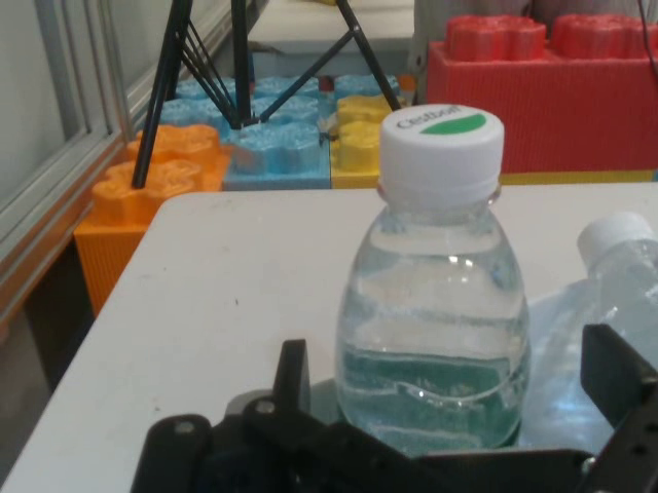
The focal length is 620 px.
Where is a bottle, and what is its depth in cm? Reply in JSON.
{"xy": [433, 348], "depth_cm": 17.3}
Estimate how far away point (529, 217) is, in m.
0.520
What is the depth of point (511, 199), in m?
0.549
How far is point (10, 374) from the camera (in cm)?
73.1
